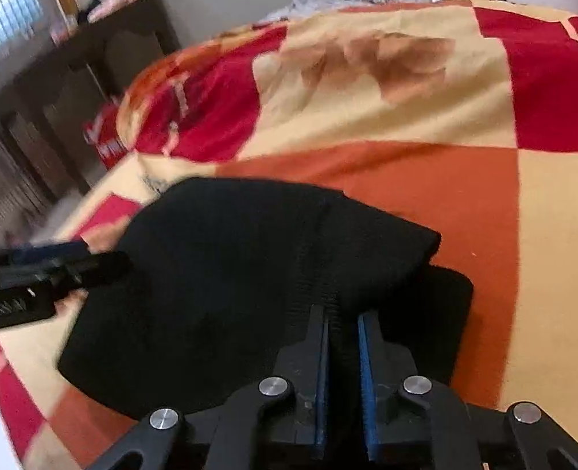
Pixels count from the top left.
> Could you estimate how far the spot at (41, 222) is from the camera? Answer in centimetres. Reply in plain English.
From the viewpoint of this photo, the spot at (41, 222) is 178.1 centimeters away.
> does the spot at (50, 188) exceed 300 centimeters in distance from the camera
No.
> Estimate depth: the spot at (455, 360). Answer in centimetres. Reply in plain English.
The camera is separated from the spot at (455, 360) by 13.4 centimeters.
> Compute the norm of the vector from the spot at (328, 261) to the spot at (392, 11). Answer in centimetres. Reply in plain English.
The distance from the spot at (328, 261) to the spot at (392, 11) is 41.2 centimeters.
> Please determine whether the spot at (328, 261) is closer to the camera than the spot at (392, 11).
Yes.
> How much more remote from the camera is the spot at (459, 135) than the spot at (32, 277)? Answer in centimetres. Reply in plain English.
The distance from the camera to the spot at (459, 135) exceeds that to the spot at (32, 277) by 11.8 centimeters.
